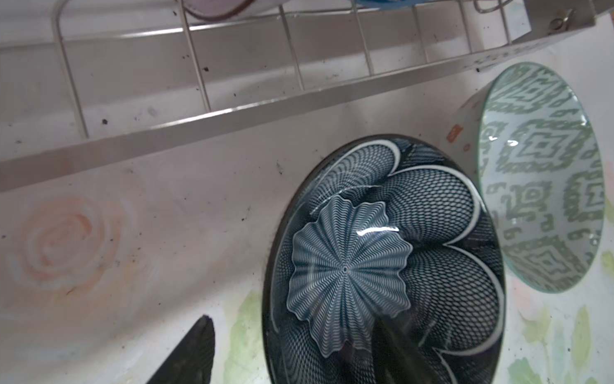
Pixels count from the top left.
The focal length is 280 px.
In this picture, how far from the camera is the dark blue bowl located at <380, 237>? Tell me briefly. Answer: Close to 156 millimeters.
What distance separates the worktop located at <80, 323> from the camera? Answer in a sentence. Answer: That's 112 millimeters.
Give me the depth of pixel <609, 200>. Answer in a sentence. Answer: The camera is 309 millimeters from pixel <609, 200>.
what's the real distance the worktop located at <80, 323> to the dark blue bowl located at <380, 237>
Tell me briefly. Answer: Looks like 141 millimeters.
Is pixel <34, 20> or is pixel <581, 141> the farther one from the camera? Answer in a sentence. Answer: That's pixel <581, 141>.
distance camera pixel <238, 167>
Tell me briefly. Answer: Close to 142 millimeters.
